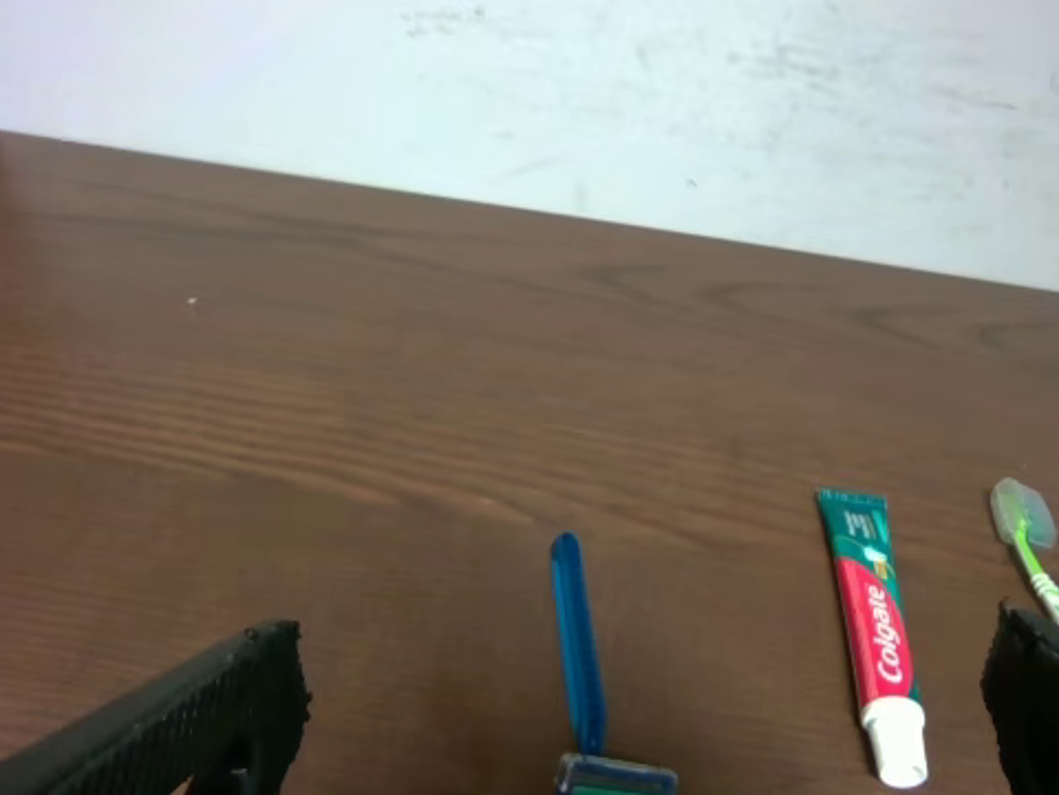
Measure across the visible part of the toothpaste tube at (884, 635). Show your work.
Real size ≈ 2.2 cm
Edges: (850, 642), (904, 631)
Size in pixels = sqrt((904 - 850)^2 + (642 - 631)^2) = 55 px
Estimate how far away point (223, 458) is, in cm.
32.7
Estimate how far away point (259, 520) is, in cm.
30.2
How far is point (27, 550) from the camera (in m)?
0.27
